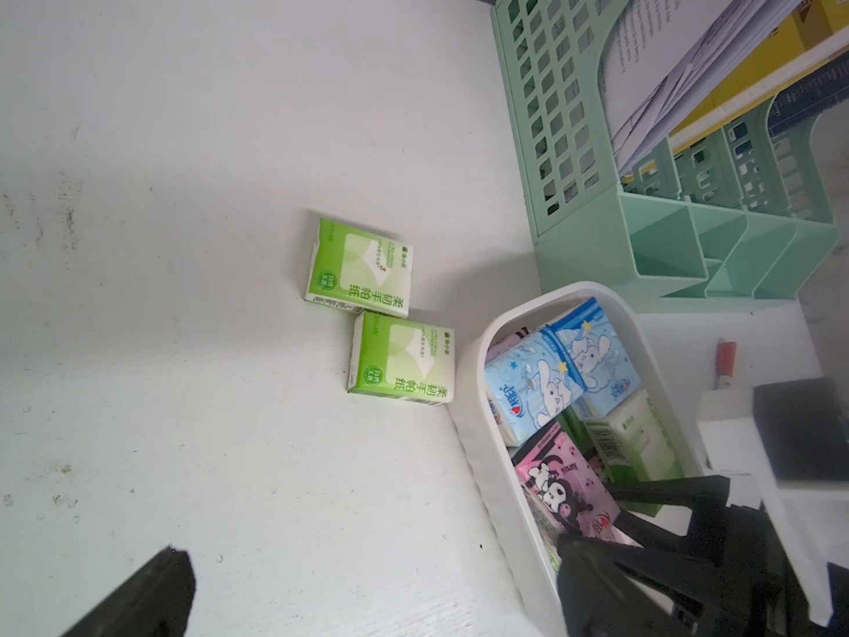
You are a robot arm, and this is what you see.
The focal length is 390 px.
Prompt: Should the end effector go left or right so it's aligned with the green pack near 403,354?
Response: Right!

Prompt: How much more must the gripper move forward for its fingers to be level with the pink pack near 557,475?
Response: The pink pack near 557,475 is 142 mm ahead.

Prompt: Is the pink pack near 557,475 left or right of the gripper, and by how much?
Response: 125 mm to the right or so.

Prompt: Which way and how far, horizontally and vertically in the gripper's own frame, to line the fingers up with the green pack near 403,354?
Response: The sideways and vertical offset from the gripper's axis to the green pack near 403,354 is 17 mm to the right and 42 mm down.

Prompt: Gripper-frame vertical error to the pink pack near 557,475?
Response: For the arm to point straight at the pink pack near 557,475, its up/down shift in the gripper frame is 112 mm down.

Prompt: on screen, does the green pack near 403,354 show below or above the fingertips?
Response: The green pack near 403,354 appears above the fingertips in the photo.

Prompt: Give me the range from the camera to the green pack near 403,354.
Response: The camera is 274 mm from the green pack near 403,354.

